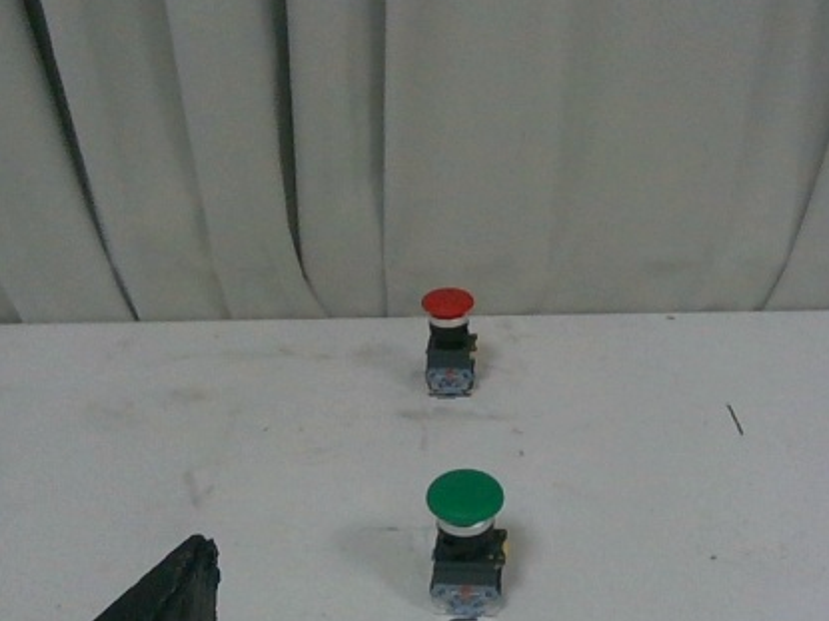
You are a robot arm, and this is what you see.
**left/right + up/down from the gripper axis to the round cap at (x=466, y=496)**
Shift 0.1 cm to the right and 18.6 cm down.

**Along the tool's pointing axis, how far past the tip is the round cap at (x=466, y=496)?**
23.3 cm or so.

